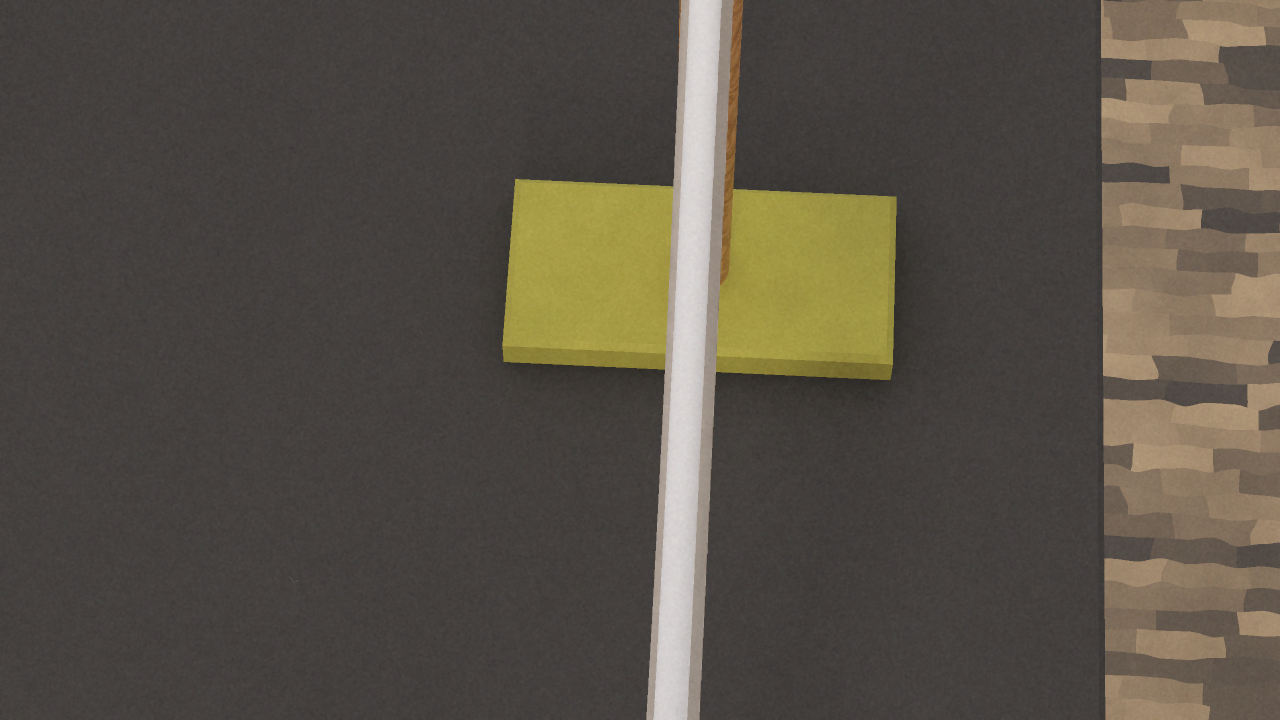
From point <496, 682>, how far is point <995, 421> (inches)? Answer in JSON. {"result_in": 7}
Now determine: point <995, 421> or point <1260, 19>, which is farther from the camera? Answer in JSON. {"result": "point <1260, 19>"}
Point <755, 362> closer than 20 inches to the lens? Answer in JSON. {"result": false}
Give me the direct distance from point <755, 362> to point <88, 23>. (in inches) Answer in JSON. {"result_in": 9}
What's the depth of point <568, 201> in this frame (inches)? Answer in JSON. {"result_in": 40}
